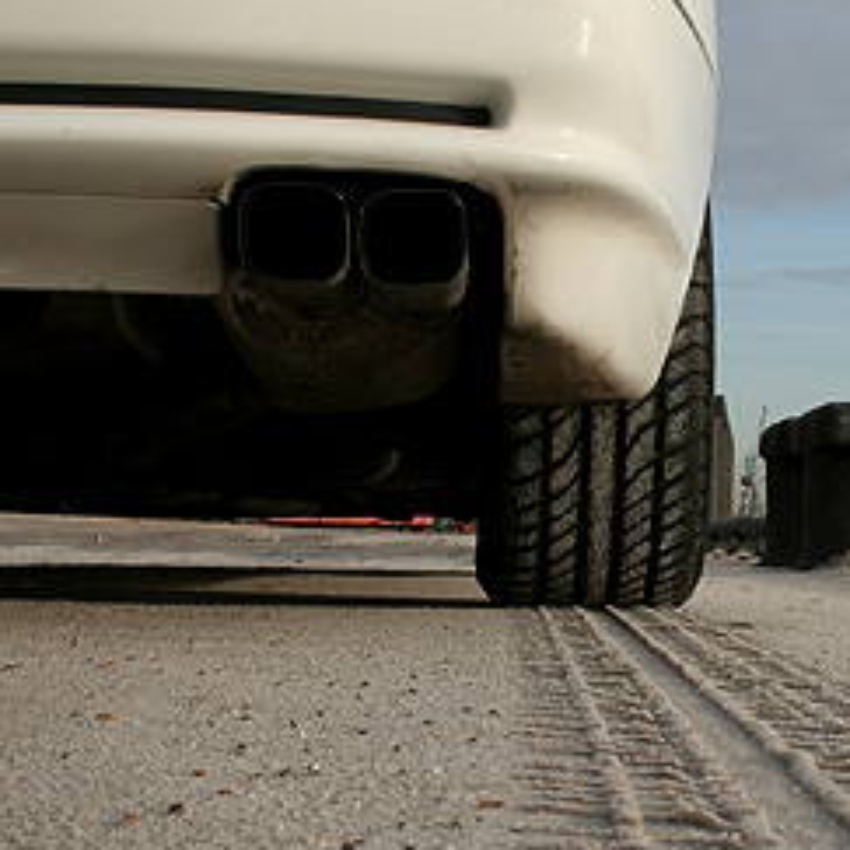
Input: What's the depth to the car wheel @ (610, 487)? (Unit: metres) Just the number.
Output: 2.77
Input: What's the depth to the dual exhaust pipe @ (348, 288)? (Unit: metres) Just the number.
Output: 2.02
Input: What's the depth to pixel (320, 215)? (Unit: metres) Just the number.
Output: 1.98
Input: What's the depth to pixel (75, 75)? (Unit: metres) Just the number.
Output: 1.88
